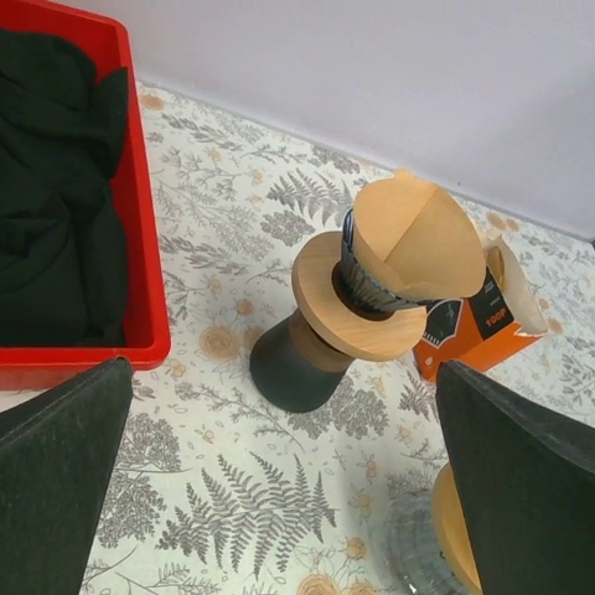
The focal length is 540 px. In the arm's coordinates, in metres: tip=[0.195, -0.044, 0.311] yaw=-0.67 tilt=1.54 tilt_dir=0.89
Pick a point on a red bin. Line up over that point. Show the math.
Red bin: pixel (143, 267)
Spot straight below the gripper: (115, 575)
Gap right in the image ≈ -0.034 m (as if seen from straight overhead; perspective puts the point's pixel right of the landing spot)
Gap up in the image ≈ 0.212 m
Image right, in the arm's axes = (cos(yaw), sin(yaw)) = (cos(-0.67), sin(-0.67)) = (0.784, -0.621)
Image up, in the arm's axes = (-sin(yaw), cos(yaw)) = (0.621, 0.784)
Move = gap right × image right + gap up × image up = -0.034 × (0.784, -0.621) + 0.212 × (0.621, 0.784) = (0.105, 0.187) m
Target = tip + move = (0.195, -0.044) + (0.105, 0.187) = (0.300, 0.143) m
Length of the move = √(0.105² + 0.187²) = 0.214 m
Lined up to begin with (within 0.02 m)? 0.214 ≥ 0.02, so no
